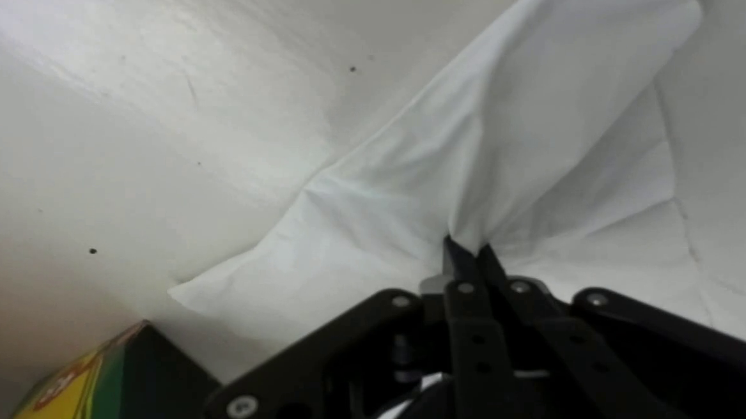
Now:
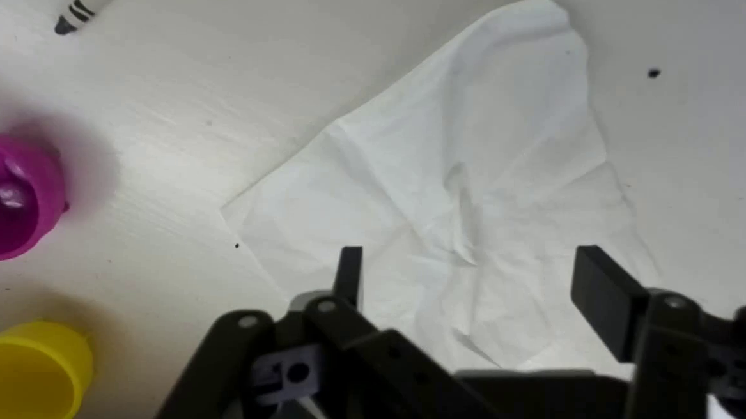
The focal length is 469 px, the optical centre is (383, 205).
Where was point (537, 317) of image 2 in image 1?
hidden
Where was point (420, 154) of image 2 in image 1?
[421, 15]
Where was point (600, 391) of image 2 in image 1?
on the gripper
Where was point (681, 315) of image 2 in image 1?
on the gripper
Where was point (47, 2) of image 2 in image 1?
out of view
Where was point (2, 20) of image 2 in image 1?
out of view
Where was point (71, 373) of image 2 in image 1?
out of view
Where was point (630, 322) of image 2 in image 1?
on the gripper
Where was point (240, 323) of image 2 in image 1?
on the gripper
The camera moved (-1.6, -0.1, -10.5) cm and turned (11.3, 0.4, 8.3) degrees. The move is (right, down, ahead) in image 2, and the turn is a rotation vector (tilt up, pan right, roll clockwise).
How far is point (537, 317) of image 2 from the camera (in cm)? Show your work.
Same point in image 1: hidden, so can't triangulate
Depth ≈ 28.2 cm
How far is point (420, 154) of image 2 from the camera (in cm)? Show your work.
Same point in image 1: (421, 15)
Lens distortion: small
Without the rotation = (421, 15) rotated by (-11.3, -0.4, -8.3) degrees = (396, 113)
Shift in y = 113 - 154 = -41 px
Pixels from centre = 113 - 205 = -92 px
Depth = (focal length × move down - pixels from centre × move ahead) / shift = (469 × (-0.1) - (-92) × (-10.5)) / (-41) = (-46.9 - 966) / (-41) = -1012.9 / (-41) = 24.7 cm
